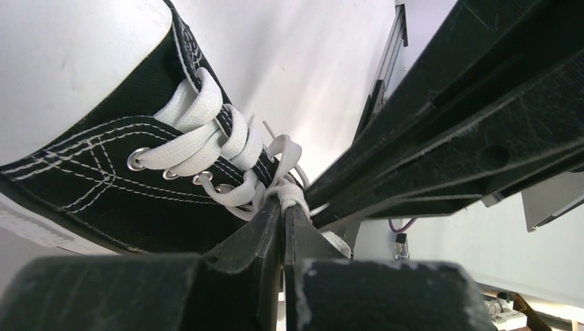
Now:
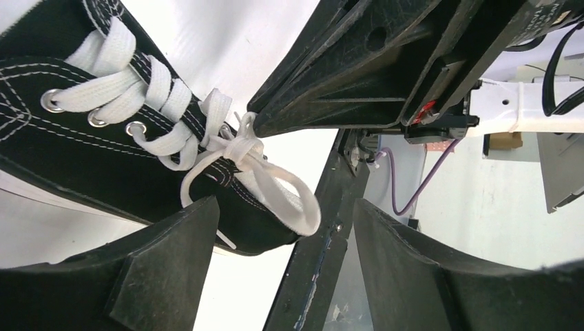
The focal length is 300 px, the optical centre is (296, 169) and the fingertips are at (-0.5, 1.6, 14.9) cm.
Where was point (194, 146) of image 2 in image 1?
[260, 193]
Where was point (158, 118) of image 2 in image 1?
[229, 168]
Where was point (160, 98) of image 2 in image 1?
[236, 150]
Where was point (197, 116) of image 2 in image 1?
[265, 163]
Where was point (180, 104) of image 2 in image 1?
[254, 154]
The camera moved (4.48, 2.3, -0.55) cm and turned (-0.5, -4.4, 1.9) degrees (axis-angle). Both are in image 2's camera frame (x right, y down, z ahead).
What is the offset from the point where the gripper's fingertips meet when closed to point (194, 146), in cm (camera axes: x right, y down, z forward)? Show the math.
Match in image 1: (260, 193)
Lens distortion: small
Corrected for the turn = (260, 193) rotated by (0.5, 4.4, -1.9) degrees = (284, 191)
Parallax in x = 284 - 194 = 90 px
Pixels from centre = 284 - 296 = -12 px
Depth = (focal length * move right - pixels from centre * move ahead) / parallax = (300 * 4.48 - (-12) * (-0.55)) / 90 = (1344 - 6.6) / 90 = 1337.4 / 90 = 14.9 cm
Right of the camera = (x - centre x) * depth / focal length = (194 - 296) * 14.9 / 300 = -5.1 cm
Down from the camera = (y - centre y) * depth / focal length = (146 - 169) * 14.9 / 300 = -1.1 cm
From the fingertips = (right, down, depth) - fingertips = (-5.1, -1.1, 14.9) - (-0.5, 1.6, 14.9) = (-4.6, -2.7, 0.0) cm
Between the fingers? no
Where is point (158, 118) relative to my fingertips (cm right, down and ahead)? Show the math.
Match in image 1: (229, 168)
Lens distortion: small
Corrected for the turn = (229, 168) rotated by (0.5, 4.4, -1.9) degrees = (253, 167)
Parallax in x = 253 - 158 = 95 px
Pixels from centre = 253 - 296 = -43 px
Depth = (focal length * move right - pixels from centre * move ahead) / parallax = (300 * 4.48 - (-43) * (-0.55)) / 95 = (1344 - 23.65) / 95 = 1320.35 / 95 = 13.9 cm
Right of the camera = (x - centre x) * depth / focal length = (158 - 296) * 13.9 / 300 = -6.4 cm
Down from the camera = (y - centre y) * depth / focal length = (118 - 169) * 13.9 / 300 = -2.4 cm
From the fingertips = (right, down, depth) - fingertips = (-6.4, -2.4, 13.9) - (-0.5, 1.6, 14.9) = (-5.9, -4.0, -1.0) cm
Between the fingers? no
